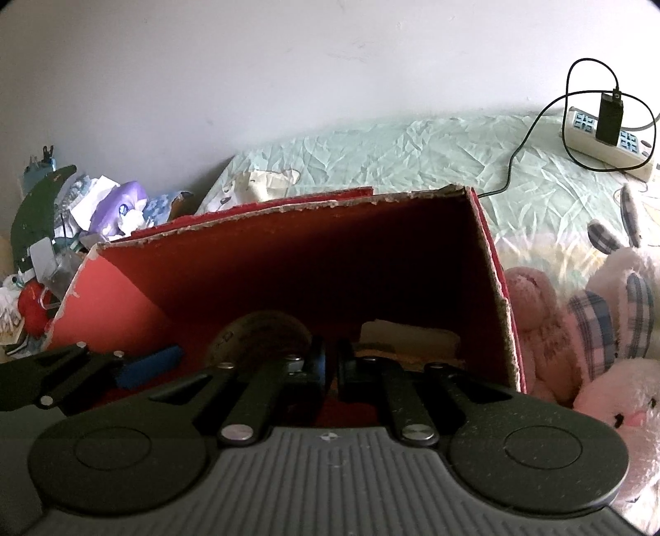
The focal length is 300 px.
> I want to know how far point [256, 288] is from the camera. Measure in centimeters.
around 22.8 cm
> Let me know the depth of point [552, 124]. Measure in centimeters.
around 37.2 cm
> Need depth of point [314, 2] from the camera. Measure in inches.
around 13.3 in
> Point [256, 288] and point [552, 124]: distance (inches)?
around 20.4 in
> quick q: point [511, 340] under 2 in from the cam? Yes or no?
no
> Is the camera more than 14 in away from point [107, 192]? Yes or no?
yes
